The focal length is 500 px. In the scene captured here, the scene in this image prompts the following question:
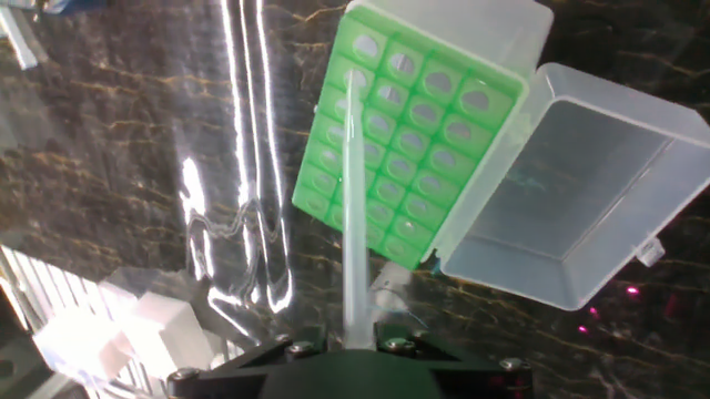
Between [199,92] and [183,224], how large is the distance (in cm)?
19.3

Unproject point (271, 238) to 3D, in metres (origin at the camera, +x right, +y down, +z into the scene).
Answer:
(-0.094, 0.048, 0.540)

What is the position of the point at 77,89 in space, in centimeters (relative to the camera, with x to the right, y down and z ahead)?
(-30.3, -11.4, 54.3)

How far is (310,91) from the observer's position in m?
0.413

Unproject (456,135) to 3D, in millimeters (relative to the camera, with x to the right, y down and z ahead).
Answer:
(44, -26, 225)

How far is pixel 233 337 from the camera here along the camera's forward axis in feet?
2.266

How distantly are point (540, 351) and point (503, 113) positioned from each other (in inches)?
12.67

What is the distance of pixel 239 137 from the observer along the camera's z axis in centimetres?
47.8

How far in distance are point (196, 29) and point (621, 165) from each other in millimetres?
347

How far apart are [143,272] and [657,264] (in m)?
0.617

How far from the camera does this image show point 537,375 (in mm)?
478

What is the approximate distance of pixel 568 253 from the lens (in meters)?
0.343

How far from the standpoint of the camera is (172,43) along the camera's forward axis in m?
0.450

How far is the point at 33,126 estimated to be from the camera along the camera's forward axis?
2.035ft

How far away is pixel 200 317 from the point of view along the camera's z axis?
702 millimetres

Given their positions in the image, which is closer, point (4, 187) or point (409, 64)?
point (409, 64)

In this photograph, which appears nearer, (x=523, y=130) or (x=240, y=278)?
(x=523, y=130)

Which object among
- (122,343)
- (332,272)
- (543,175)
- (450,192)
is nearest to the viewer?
(450,192)

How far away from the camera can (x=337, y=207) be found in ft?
0.916

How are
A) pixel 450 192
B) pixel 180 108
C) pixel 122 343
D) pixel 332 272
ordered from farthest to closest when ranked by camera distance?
pixel 122 343 → pixel 332 272 → pixel 180 108 → pixel 450 192

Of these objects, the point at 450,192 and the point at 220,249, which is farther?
the point at 220,249

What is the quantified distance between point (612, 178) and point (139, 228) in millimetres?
548

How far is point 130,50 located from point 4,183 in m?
0.418
